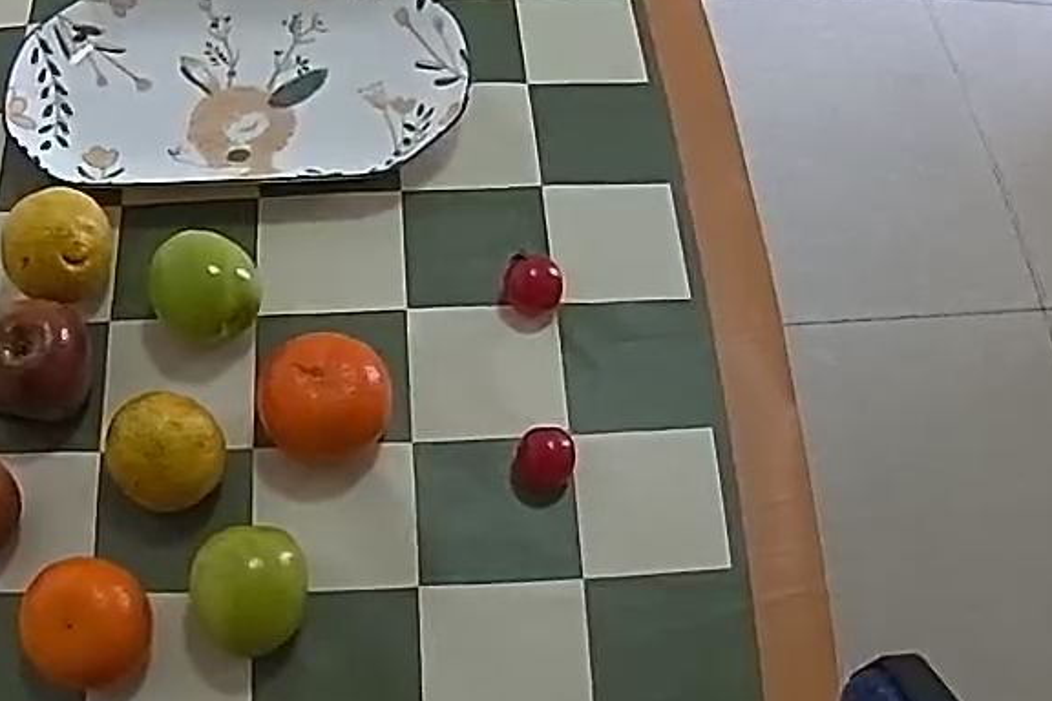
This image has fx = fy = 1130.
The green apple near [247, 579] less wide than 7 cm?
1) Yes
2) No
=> 1)
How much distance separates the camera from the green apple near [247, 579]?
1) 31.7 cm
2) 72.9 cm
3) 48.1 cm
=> 3)
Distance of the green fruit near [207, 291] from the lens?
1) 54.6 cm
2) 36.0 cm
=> 1)
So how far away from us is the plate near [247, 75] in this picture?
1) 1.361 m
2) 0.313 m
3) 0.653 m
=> 3)
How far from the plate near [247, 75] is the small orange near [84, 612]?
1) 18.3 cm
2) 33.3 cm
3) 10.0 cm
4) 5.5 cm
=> 2)
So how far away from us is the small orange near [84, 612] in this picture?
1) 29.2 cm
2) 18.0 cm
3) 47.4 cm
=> 3)
